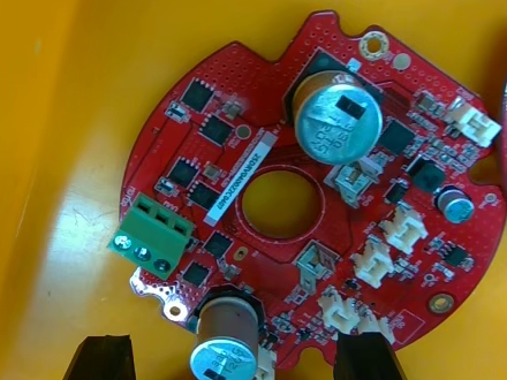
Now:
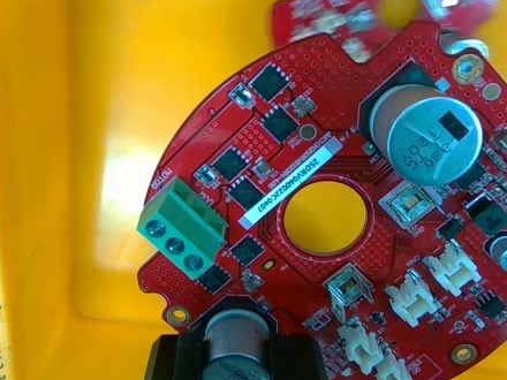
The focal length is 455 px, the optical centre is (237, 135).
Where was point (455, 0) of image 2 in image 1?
out of view
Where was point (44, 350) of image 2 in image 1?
out of view
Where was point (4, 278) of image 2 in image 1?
out of view
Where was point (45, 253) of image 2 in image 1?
out of view
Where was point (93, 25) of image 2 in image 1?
out of view
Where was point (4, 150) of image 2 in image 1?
out of view
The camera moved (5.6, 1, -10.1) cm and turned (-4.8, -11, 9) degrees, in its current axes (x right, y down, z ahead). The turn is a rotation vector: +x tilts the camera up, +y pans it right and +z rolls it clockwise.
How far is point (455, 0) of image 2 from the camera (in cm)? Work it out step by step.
Match in image 1: out of view, so can't triangulate
Depth ~ 18.1 cm
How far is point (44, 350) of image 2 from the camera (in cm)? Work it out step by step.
Match in image 1: out of view, so can't triangulate
Depth ~ 25.3 cm
